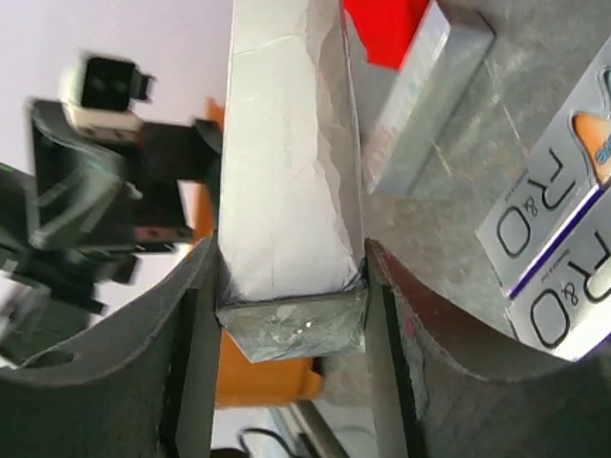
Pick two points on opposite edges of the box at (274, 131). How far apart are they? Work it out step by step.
Actual span ≈ 3.7 cm
Opposite edges: (225, 131), (357, 131)
Apparent span = 357 - 225 = 132 px
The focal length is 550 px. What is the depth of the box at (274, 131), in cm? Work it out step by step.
Distance = focal length × actual span / apparent span = 550 × 3.7 / 132 = 15.4 cm
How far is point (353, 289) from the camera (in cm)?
12.5
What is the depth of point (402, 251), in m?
0.497
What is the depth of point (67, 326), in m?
0.420
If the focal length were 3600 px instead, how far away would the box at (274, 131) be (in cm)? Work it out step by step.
Distance = focal length × actual span / apparent span = 3600 × 3.7 / 132 = 100.9 cm
